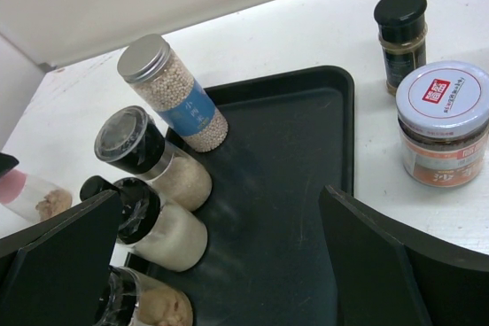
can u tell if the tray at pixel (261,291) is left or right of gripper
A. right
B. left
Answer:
A
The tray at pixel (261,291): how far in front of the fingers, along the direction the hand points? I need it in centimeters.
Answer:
2.6 cm.
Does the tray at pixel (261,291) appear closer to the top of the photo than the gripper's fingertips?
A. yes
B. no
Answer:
B
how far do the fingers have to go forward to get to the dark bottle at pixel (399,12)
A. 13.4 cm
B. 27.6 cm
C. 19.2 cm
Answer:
C
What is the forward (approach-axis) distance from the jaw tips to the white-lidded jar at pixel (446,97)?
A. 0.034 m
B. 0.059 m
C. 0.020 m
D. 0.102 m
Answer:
D
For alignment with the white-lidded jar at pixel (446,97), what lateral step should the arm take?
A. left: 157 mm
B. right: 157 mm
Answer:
B
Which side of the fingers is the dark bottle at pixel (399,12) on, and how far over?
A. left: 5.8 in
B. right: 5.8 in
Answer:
B
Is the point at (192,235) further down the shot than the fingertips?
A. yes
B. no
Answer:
A
